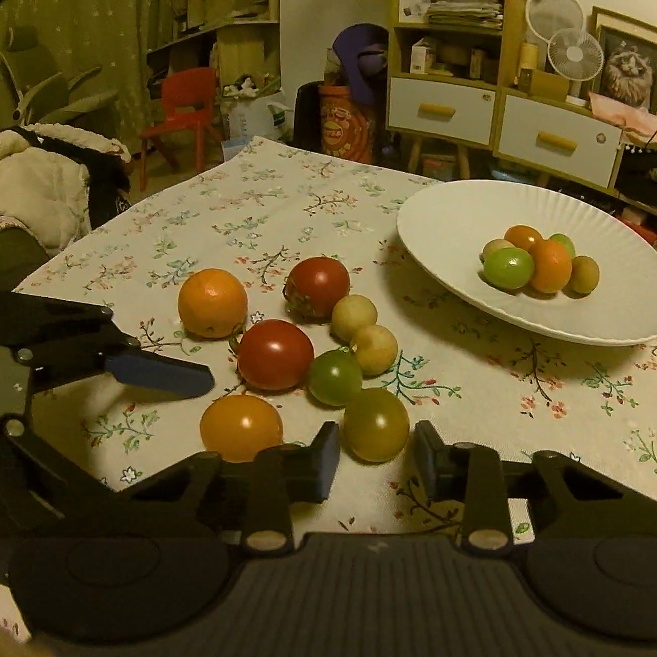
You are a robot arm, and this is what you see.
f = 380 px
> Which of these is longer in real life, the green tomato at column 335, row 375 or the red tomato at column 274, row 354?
the red tomato
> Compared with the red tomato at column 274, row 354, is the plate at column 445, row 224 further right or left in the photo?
right
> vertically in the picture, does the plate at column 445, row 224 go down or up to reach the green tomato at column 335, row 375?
down
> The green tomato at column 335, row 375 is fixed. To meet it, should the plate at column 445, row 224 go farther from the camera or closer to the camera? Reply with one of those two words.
closer
